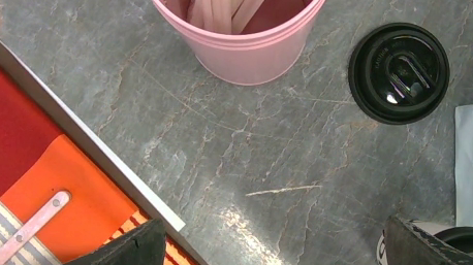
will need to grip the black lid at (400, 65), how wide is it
8.4 centimeters
